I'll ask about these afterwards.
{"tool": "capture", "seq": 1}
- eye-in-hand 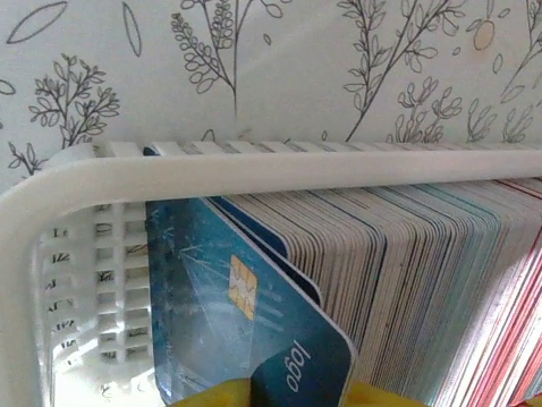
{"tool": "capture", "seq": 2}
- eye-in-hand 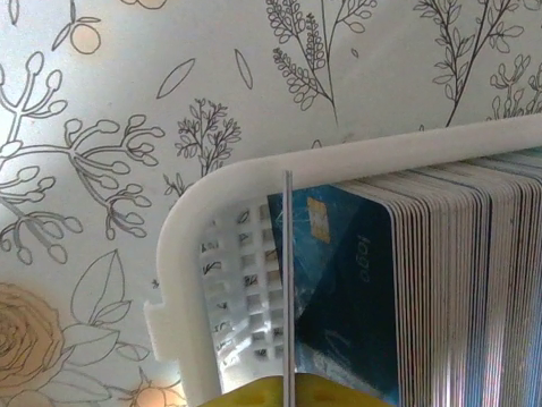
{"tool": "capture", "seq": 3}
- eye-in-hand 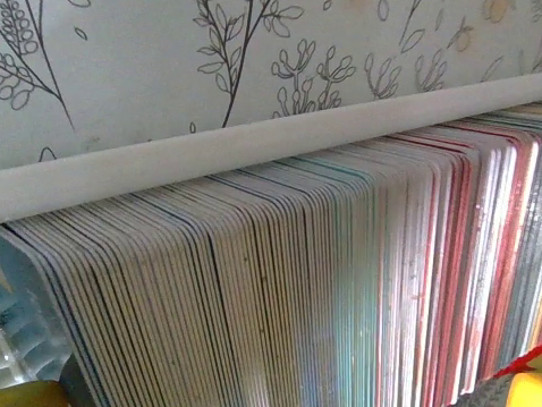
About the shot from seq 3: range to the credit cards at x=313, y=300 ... 3.4 inches
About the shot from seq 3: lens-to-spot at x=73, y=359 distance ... 2.7 inches
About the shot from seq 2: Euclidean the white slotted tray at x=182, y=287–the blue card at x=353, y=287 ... 1.5 inches
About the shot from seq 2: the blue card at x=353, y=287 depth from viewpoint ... 4.1 inches
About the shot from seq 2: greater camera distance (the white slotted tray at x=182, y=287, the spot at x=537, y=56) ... the spot at x=537, y=56
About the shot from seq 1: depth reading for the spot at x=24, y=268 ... 2.8 inches
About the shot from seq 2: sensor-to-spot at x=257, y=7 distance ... 4.7 inches
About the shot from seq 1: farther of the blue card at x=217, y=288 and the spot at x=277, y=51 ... the spot at x=277, y=51
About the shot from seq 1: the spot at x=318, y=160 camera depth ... 3.6 inches
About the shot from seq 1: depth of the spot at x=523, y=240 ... 4.1 inches
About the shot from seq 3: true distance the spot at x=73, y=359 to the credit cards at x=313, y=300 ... 1.7 inches
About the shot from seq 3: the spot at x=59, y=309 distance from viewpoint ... 2.4 inches
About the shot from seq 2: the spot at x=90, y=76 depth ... 4.5 inches
